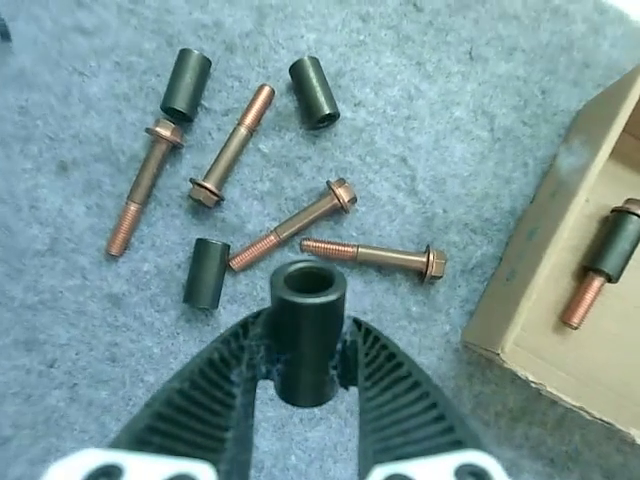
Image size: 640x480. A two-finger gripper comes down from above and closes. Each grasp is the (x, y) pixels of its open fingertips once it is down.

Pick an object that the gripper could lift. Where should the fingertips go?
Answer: [[208, 133], [264, 158]]

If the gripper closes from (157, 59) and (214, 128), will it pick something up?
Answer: Yes

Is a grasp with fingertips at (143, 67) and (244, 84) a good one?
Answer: Yes

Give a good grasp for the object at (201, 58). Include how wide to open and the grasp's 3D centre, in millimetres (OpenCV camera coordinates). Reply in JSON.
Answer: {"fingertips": [[155, 80], [224, 100]], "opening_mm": 39, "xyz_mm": [-77, -82, 247]}

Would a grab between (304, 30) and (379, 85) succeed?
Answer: No

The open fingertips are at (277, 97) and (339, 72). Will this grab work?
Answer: Yes

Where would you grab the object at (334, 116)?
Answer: [[279, 108], [347, 85]]

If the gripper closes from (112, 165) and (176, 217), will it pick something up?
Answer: Yes

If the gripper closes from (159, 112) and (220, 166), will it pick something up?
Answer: No

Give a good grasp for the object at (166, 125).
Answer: [[116, 175], [171, 204]]

